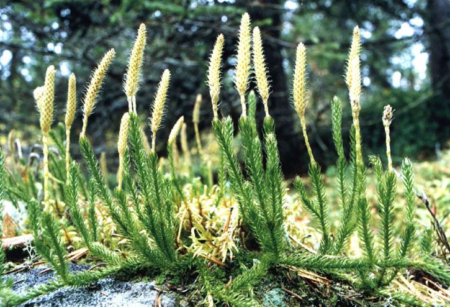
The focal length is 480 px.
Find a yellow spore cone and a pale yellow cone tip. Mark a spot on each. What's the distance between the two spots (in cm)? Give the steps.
Yellow spore cone: at (355, 89), depth ≈ 22.7 cm
Pale yellow cone tip: at (243, 60), depth ≈ 23.7 cm
Gap in the image plane ≈ 5.4 cm
Depth gap = 23.7 - 22.7 = 1.0 cm
Straight-line distance = sqrt(gap in the image plane^2 + depth gap^2) = sqrt(5.4^2 + 1.0^2) = 5.5 cm
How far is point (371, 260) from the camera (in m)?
0.234
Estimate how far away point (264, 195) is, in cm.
24.9
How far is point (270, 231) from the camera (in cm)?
24.5
